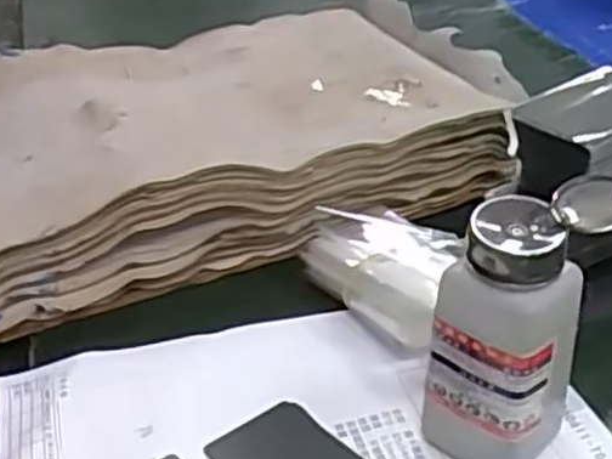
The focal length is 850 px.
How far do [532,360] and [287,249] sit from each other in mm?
233

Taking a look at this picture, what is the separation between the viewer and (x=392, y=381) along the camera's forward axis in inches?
18.11

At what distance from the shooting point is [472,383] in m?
0.379

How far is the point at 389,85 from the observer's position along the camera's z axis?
2.052ft

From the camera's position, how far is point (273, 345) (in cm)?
49.7

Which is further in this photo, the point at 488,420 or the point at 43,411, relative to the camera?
the point at 43,411

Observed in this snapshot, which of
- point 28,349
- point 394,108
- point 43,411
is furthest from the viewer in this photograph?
point 394,108

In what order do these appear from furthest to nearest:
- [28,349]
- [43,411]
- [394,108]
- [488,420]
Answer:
[394,108], [28,349], [43,411], [488,420]

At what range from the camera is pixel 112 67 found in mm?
671

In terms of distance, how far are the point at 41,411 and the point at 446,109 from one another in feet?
1.051

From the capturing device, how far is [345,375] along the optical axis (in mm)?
464

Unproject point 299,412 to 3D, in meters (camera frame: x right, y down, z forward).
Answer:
(-0.004, 0.097, 0.446)

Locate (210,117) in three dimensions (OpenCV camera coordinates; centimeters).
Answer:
(-6.9, -8.1, 61.4)

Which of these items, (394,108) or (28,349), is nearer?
(28,349)

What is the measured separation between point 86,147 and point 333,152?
0.159 meters

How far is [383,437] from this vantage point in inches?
16.79

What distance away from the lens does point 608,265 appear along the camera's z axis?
0.497 meters

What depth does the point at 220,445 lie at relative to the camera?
42.5 cm

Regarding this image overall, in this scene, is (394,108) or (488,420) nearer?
(488,420)

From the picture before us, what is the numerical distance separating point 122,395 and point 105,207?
0.367 ft

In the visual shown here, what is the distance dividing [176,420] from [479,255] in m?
0.181

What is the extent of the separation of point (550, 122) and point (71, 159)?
0.954 ft

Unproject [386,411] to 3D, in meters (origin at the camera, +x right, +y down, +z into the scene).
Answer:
(0.042, 0.095, 0.442)
